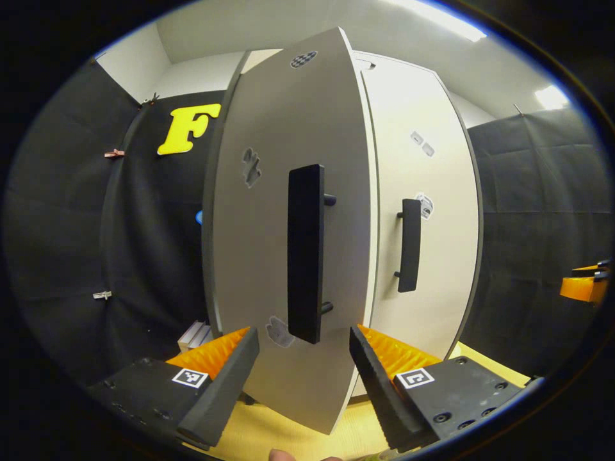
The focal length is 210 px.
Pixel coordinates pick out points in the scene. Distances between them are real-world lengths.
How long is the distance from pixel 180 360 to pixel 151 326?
0.96 m

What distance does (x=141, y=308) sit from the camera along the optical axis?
627 millimetres

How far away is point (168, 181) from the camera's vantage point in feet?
2.30

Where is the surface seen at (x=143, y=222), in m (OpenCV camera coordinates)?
(-0.690, -0.042, 0.658)

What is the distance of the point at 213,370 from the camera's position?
2.90 inches

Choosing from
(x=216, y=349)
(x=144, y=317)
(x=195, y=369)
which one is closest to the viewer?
(x=195, y=369)

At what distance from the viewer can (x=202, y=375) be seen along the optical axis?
6.1cm

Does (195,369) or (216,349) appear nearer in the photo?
(195,369)

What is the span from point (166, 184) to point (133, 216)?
0.22 m

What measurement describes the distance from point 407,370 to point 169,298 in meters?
0.92

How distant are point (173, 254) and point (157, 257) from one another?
8.0 cm

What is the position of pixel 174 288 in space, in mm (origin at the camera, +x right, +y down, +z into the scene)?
(-557, 273, 696)

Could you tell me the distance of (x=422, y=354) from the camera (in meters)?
0.08

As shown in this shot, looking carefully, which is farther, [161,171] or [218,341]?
[161,171]

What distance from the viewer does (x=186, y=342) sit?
1.179ft

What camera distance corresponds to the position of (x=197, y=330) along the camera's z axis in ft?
1.45

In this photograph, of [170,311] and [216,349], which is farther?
[170,311]

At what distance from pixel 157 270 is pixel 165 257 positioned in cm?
7.9

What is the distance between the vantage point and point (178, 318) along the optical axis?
0.69 m

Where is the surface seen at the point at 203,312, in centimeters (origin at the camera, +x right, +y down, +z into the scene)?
(-44.2, 39.2, 72.6)

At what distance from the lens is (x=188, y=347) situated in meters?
0.35

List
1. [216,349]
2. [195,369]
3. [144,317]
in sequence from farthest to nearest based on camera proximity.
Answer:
[144,317], [216,349], [195,369]

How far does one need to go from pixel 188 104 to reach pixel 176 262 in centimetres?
89.0
